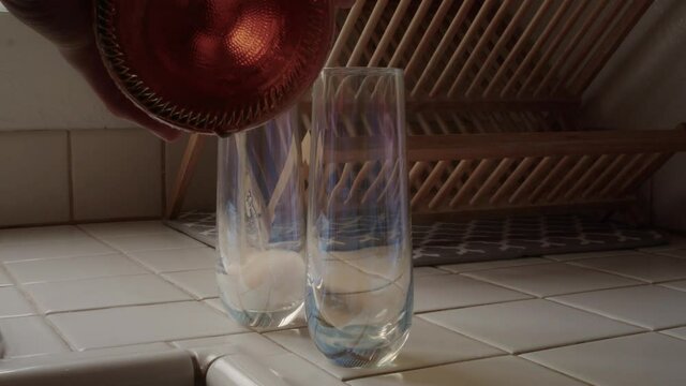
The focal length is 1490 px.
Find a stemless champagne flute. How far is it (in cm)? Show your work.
Location: (359, 218)
Endpoints: (359, 70), (359, 366)
Apparent size = 366 - 70 = 296 px
True size: about 13.6 cm
Depth = focal length * true size / apparent size = 1490 * 13.6 / 296 = 68.5 cm
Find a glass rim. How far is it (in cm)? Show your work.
Location: (361, 71)
Endpoints: (322, 70), (403, 71)
Apparent size = sqrt((403 - 322)^2 + (71 - 70)^2) = 81 px
True size: about 3.8 cm
Depth = focal length * true size / apparent size = 1490 * 3.8 / 81 = 69.9 cm
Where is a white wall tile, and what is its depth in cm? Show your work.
Location: (116, 174)
Endpoints: (72, 133), (160, 213)
Apparent size = sqrt((160 - 72)^2 + (213 - 133)^2) = 119 px
True size: about 9.6 cm
Depth = focal length * true size / apparent size = 1490 * 9.6 / 119 = 120.2 cm
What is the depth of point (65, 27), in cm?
48.8
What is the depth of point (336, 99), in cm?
68.8
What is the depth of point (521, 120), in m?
1.21
